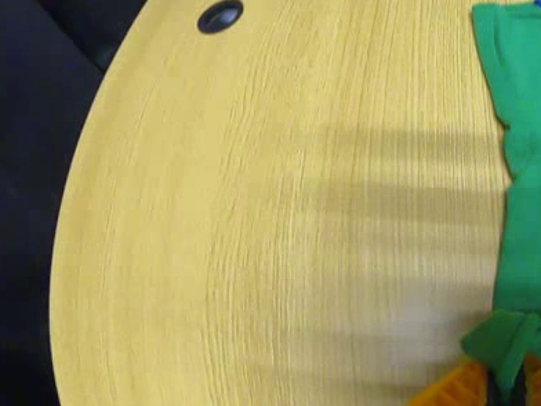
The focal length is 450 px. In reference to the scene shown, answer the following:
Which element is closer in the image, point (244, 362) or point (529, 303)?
point (529, 303)

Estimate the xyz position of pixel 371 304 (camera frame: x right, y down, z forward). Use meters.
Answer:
(0.066, 0.079, 0.294)

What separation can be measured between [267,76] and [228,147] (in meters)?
0.080

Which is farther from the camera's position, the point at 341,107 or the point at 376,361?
the point at 341,107

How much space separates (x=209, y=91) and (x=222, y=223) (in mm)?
147

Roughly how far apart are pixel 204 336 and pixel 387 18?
0.345 m

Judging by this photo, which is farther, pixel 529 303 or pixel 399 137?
pixel 399 137

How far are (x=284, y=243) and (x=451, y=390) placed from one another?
0.224m

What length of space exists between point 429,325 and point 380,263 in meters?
0.060

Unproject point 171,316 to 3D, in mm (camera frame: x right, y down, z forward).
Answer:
(-93, 103, 364)

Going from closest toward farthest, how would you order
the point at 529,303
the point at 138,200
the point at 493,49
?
1. the point at 529,303
2. the point at 493,49
3. the point at 138,200

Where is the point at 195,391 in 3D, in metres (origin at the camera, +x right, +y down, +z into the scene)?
(-0.080, 0.164, 0.334)

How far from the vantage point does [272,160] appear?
1.193ft

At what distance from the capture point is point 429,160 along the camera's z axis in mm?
308

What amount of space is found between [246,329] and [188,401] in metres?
0.095

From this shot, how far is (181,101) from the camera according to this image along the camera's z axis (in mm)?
435

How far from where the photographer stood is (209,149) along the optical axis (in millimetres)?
397

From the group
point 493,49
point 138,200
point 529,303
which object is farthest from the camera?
point 138,200

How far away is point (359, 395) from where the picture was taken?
27.9cm

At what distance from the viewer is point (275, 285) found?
0.328 metres

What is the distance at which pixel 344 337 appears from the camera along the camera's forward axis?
0.295 m

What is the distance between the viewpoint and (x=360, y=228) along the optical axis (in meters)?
0.313

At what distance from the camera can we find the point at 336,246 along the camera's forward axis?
317mm
